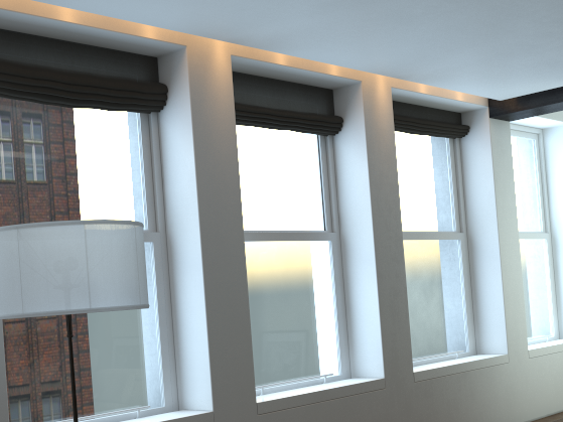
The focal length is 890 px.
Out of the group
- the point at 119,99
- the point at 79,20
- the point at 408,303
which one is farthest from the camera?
the point at 408,303

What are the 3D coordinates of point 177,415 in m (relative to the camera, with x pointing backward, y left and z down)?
(-5.45, 0.64, 1.27)

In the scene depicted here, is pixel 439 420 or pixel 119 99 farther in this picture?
pixel 439 420

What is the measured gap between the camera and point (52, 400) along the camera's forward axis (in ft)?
16.6

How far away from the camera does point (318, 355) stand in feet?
22.5

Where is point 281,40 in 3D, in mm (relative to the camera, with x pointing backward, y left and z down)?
(-5818, 4, -1083)

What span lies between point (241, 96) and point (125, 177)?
47.9 inches

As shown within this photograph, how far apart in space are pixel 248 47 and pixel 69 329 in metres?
2.99

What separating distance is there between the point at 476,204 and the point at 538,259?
1.54 meters

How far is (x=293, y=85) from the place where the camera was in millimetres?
6954

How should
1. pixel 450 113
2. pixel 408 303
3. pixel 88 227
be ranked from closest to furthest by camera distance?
pixel 88 227, pixel 408 303, pixel 450 113

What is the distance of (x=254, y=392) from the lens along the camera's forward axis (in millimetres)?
5825

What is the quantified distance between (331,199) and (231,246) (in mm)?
1611

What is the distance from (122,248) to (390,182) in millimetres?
3967

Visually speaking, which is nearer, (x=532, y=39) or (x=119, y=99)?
(x=119, y=99)

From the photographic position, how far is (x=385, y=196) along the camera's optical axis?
7.19 meters

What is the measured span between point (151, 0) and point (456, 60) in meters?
2.74

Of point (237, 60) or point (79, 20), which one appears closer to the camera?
point (79, 20)

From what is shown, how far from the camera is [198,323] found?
5637mm

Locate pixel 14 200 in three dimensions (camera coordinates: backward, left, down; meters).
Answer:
(-5.09, 1.54, -0.06)

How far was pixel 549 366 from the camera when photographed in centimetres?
895

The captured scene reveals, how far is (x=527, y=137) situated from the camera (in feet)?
32.5

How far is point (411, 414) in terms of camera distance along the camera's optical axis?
23.3 feet
